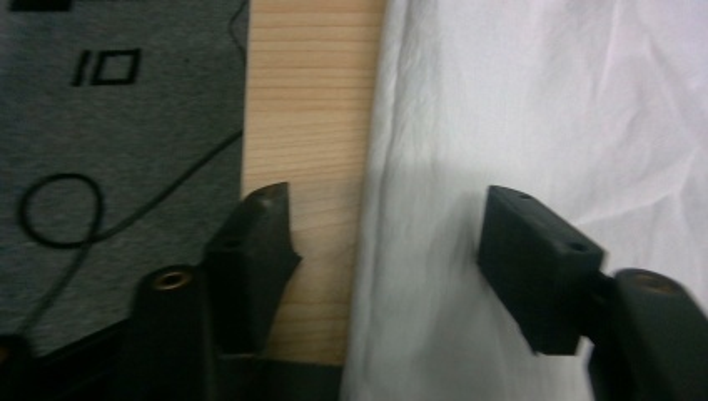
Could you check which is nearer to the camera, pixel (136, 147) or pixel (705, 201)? pixel (705, 201)
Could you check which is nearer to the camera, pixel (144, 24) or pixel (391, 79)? pixel (391, 79)
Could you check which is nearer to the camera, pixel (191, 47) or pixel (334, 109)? pixel (334, 109)
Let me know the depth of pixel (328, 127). 5.6 inches
